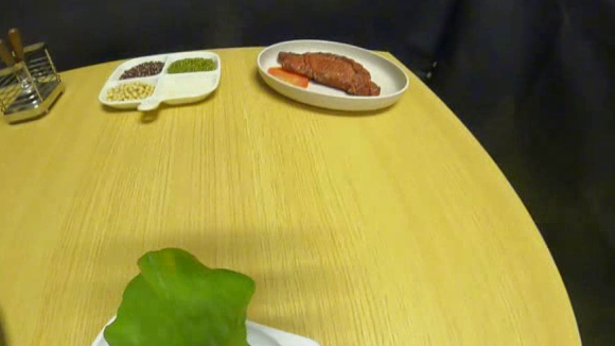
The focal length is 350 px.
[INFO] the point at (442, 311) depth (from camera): 9 inches
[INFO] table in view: Yes
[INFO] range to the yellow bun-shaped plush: Not in view
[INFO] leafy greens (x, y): (176, 330)
